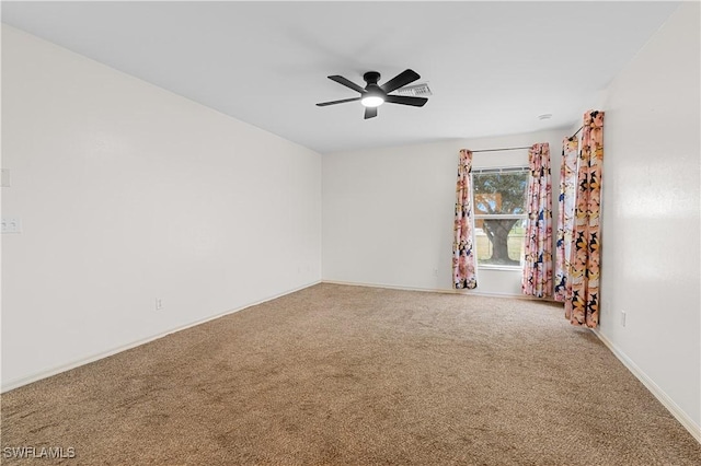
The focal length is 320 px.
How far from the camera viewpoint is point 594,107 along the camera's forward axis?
355cm

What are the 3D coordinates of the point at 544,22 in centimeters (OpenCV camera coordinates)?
(128, -139, 214)

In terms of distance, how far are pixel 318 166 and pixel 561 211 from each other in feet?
13.1

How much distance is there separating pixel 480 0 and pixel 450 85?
4.01 ft

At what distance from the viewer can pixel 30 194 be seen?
2311 millimetres

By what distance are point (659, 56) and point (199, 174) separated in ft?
13.4

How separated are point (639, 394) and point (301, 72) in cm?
348

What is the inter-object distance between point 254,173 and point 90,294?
2.41 meters

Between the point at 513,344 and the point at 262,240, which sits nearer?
the point at 513,344

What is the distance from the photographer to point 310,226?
19.4 feet

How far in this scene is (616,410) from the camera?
197cm

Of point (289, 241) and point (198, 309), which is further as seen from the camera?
point (289, 241)

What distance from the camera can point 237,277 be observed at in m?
4.22

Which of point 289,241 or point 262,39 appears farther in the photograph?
point 289,241

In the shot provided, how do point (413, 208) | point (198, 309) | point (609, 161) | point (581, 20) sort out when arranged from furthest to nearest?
point (413, 208) > point (198, 309) > point (609, 161) > point (581, 20)

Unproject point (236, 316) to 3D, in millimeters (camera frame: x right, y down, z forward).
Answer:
(-1383, 1012, 3926)

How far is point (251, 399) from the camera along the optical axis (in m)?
2.09

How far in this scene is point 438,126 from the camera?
175 inches

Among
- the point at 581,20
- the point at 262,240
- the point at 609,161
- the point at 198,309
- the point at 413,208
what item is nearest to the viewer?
the point at 581,20

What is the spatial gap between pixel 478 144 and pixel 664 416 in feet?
13.3

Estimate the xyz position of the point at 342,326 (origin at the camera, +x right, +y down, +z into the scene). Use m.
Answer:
(-0.09, 1.03, 3.56)

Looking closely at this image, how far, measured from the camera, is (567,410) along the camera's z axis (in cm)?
197

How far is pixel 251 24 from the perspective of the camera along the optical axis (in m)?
2.17
